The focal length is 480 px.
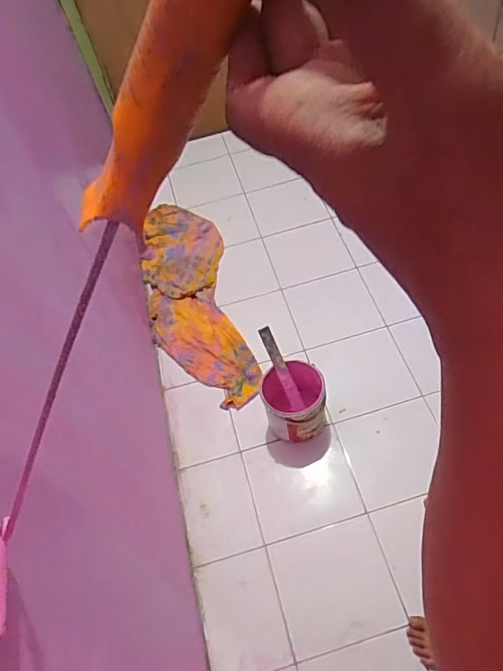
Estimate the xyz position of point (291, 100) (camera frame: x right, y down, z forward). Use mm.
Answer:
(13, -63, 147)

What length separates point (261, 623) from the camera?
3.661ft

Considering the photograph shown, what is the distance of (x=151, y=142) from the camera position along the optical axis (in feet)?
0.674

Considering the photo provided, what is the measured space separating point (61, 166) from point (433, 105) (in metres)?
1.641

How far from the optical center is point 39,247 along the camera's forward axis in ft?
3.294

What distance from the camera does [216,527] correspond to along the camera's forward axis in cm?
128.1

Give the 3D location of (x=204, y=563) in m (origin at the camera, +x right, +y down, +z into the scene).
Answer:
(-0.118, 0.618, 1.216)

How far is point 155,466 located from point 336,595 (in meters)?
0.599

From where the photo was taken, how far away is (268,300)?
1.783 metres

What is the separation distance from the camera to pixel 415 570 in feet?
3.700

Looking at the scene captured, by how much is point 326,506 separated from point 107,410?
66.3 cm

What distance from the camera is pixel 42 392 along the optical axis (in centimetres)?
79.7

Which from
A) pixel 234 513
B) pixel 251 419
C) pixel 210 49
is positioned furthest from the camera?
pixel 251 419

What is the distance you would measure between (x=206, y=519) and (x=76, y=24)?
1.954m

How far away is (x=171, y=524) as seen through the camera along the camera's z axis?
122.6 cm

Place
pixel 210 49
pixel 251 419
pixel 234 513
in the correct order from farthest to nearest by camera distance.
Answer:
pixel 251 419, pixel 234 513, pixel 210 49

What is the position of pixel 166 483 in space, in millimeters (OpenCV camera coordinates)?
(-229, 432, 1329)

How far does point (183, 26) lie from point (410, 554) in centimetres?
126.1

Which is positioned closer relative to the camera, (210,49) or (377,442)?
(210,49)

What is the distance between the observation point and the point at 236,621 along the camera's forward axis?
1122 mm

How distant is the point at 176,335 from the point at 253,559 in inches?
33.21
